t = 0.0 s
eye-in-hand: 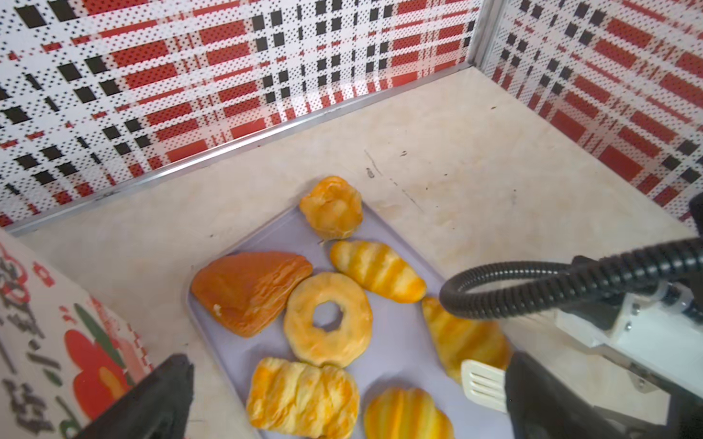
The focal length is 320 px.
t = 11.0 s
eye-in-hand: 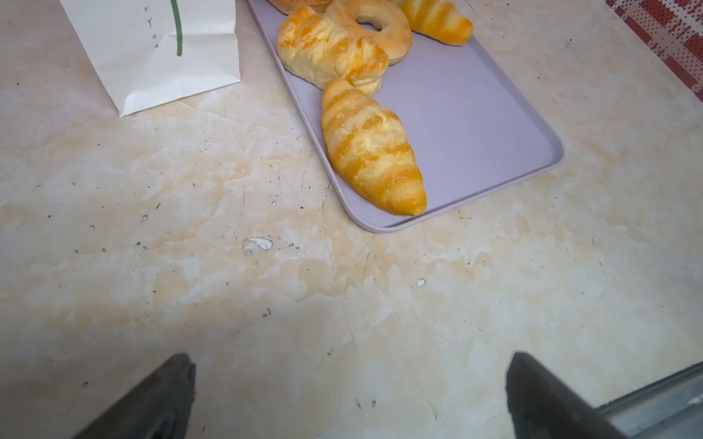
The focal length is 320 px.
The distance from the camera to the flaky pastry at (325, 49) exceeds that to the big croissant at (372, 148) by 4.1 centimeters.
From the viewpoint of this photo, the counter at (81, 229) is 21.7 centimeters away.
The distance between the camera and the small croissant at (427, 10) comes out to 37.9 centimeters.
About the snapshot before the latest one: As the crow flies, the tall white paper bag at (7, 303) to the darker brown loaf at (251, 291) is 20.6 centimeters.
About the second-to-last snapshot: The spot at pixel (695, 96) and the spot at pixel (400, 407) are 59.8 centimeters apart.
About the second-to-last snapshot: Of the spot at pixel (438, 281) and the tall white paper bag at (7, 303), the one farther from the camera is the spot at pixel (438, 281).
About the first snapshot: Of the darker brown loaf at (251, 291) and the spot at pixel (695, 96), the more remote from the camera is the spot at pixel (695, 96).
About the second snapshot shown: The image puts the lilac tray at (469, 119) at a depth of 35.0 centimeters.
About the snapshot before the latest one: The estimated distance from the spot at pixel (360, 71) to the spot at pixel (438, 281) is 43.4 centimeters.
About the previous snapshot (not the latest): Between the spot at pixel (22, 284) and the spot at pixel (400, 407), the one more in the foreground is the spot at pixel (22, 284).
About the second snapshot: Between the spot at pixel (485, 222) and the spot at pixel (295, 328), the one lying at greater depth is the spot at pixel (485, 222).
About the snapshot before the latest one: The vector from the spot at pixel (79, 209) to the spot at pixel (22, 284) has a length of 33.5 centimeters.
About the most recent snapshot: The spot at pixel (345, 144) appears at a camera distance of 25.4 centimeters.
